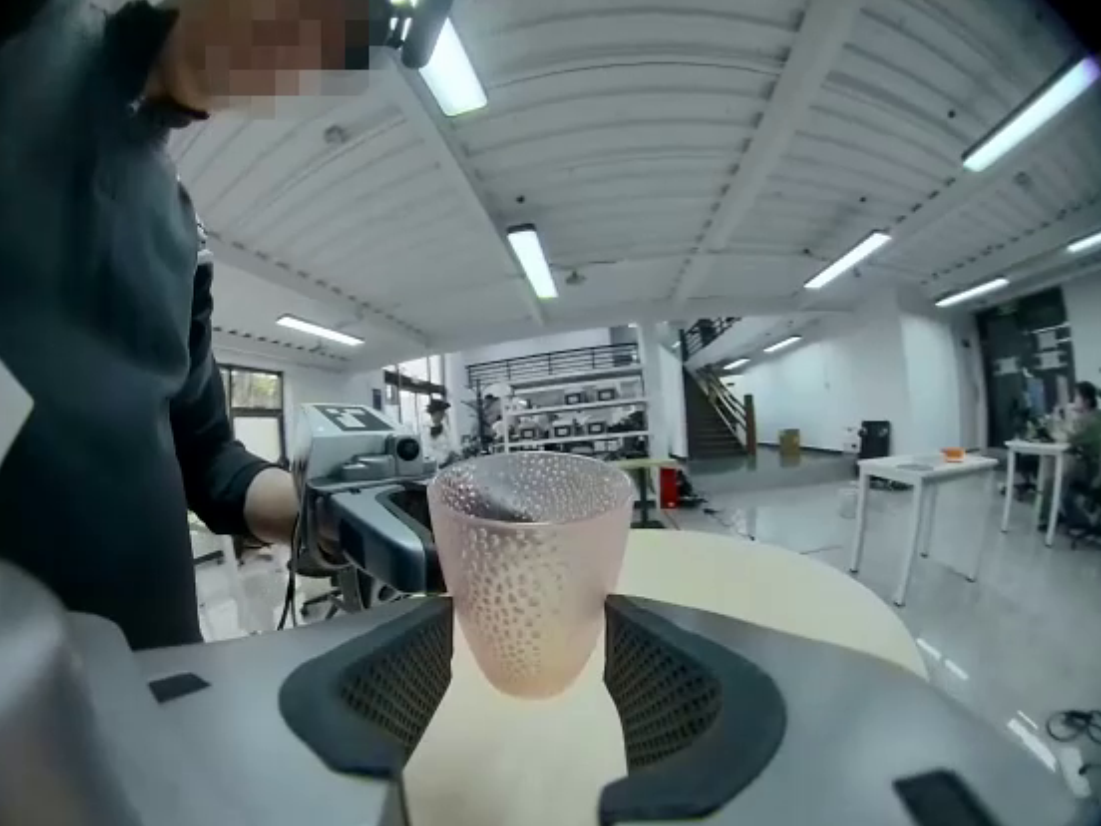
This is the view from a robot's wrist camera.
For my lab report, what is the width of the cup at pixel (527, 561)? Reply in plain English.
About 52 millimeters across.
